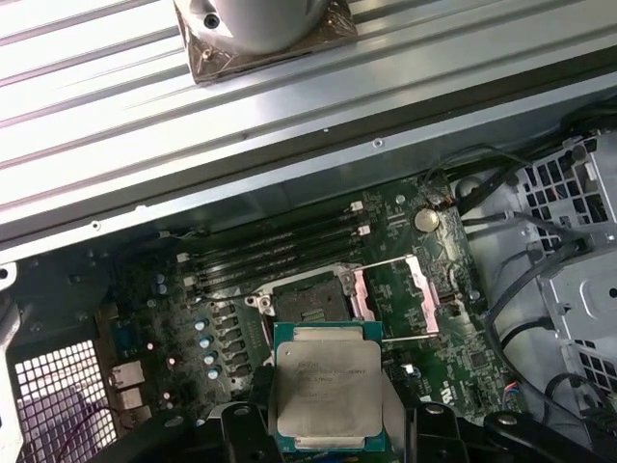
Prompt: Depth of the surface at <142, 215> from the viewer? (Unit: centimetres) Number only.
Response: 17.9

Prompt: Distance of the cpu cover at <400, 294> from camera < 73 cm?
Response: Yes.

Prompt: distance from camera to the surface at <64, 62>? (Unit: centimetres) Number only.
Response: 36.8

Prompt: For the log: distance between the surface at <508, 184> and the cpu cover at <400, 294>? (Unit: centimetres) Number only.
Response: 14.2

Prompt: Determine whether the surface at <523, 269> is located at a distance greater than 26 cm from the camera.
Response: Yes.

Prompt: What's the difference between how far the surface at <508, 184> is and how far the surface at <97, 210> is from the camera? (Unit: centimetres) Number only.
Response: 16.3

